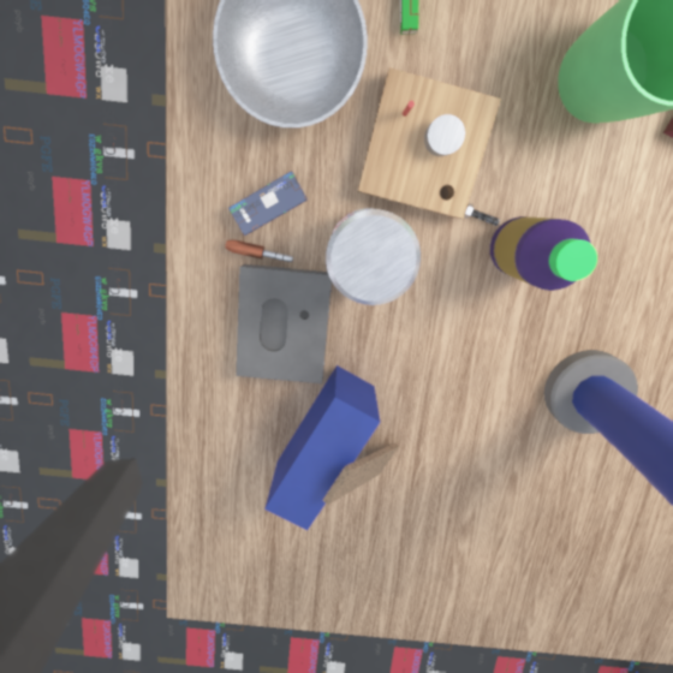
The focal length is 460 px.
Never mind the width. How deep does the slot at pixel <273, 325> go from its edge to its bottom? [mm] 6
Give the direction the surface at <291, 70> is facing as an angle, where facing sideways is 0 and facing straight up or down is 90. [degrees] 90
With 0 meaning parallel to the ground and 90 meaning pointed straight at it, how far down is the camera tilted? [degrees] 74
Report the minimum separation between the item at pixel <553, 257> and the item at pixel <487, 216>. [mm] 4
